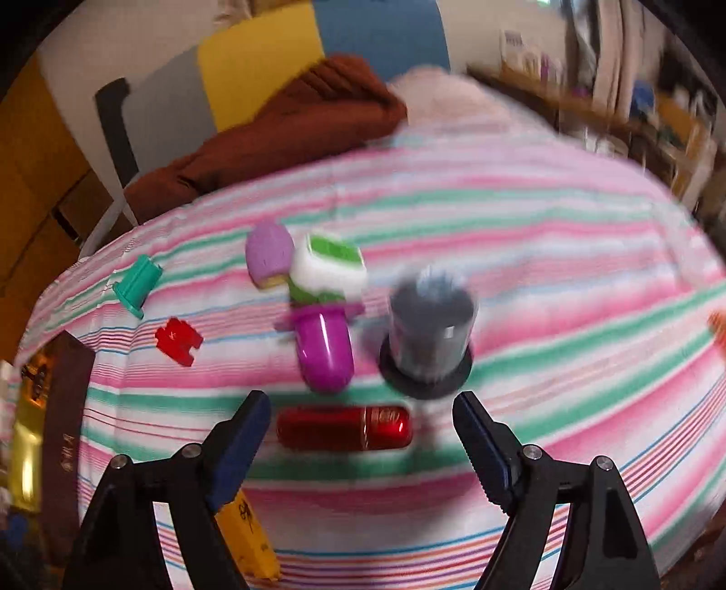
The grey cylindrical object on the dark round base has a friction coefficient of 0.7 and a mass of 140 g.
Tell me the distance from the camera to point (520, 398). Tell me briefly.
0.143 m or so.
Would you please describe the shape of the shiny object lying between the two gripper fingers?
Cylindrical, like a short tube
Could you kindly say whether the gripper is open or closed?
Open
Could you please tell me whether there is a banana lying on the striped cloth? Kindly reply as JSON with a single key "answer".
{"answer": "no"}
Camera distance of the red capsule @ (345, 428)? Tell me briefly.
It's about 0.133 m away.
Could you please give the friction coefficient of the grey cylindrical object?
0.7
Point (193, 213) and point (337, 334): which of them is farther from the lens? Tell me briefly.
Point (193, 213) is further.
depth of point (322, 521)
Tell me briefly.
Somewhere near 0.122 m.
